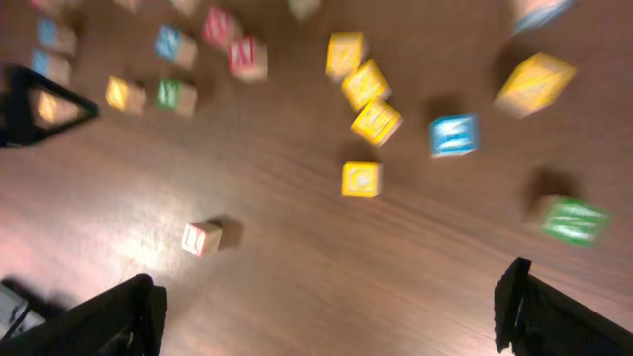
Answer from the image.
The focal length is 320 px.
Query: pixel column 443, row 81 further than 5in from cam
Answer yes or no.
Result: yes
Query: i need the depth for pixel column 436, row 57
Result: 12.1in
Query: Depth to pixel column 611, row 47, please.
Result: 10.3in
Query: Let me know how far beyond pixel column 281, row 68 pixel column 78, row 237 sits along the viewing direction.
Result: 4.7in
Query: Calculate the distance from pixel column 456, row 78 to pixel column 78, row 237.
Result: 21.9in
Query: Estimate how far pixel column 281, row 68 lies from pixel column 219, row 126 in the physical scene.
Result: 4.1in
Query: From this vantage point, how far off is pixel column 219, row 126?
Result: 15.5in
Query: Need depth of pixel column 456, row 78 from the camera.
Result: 11.9in
